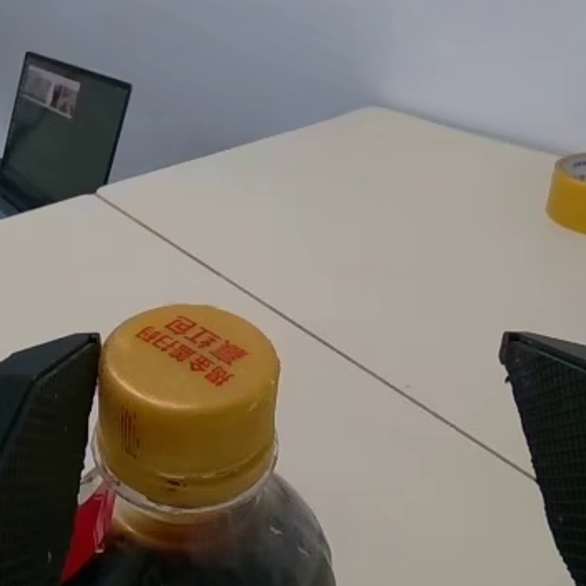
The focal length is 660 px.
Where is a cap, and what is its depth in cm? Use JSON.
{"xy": [188, 380], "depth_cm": 9.6}
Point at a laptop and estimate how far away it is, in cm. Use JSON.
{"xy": [52, 124], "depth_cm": 91.4}
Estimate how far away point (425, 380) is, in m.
0.361
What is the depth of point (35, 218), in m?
0.607
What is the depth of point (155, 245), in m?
0.533
